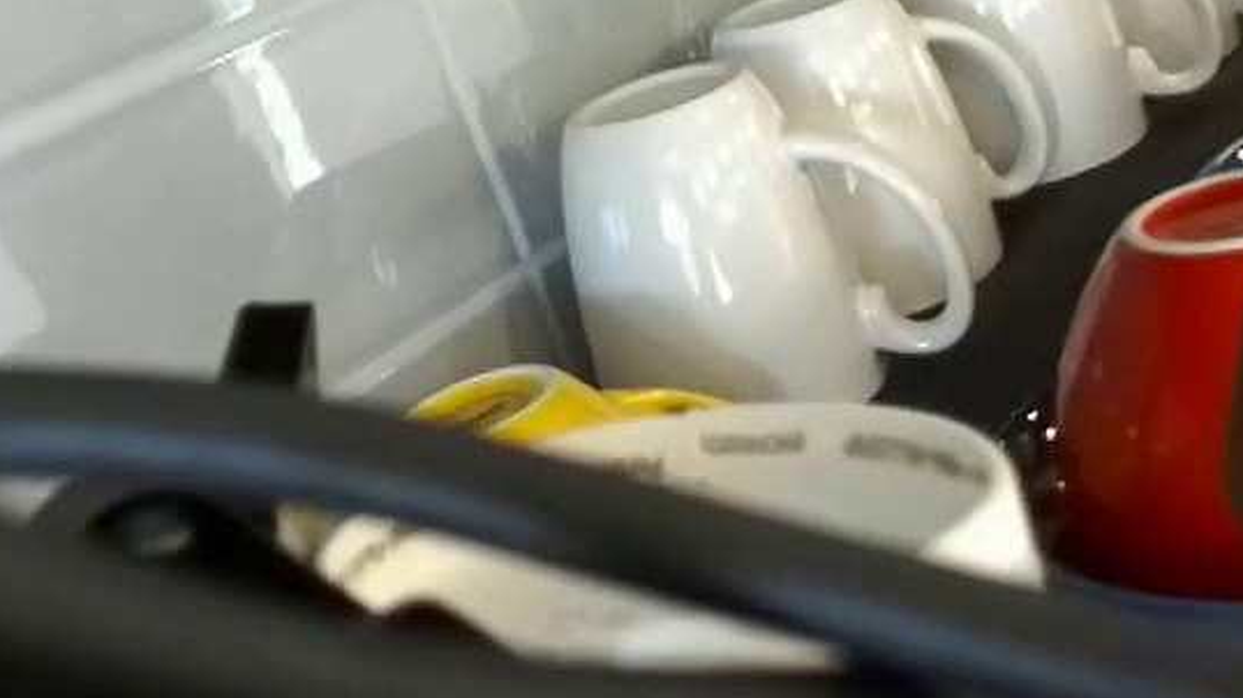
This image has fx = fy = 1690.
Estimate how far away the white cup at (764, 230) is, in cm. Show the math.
Actual size ≈ 10.8 cm
Edge pixels: (568, 235), (949, 227)
Apparent size = √((949 − 568)² + (235 − 227)²) = 381 px
Depth = focal length × actual size / apparent size = 1690 × 10.8 / 381 = 47.9 cm
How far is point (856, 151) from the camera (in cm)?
48.2
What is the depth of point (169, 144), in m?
0.448
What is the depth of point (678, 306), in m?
0.480
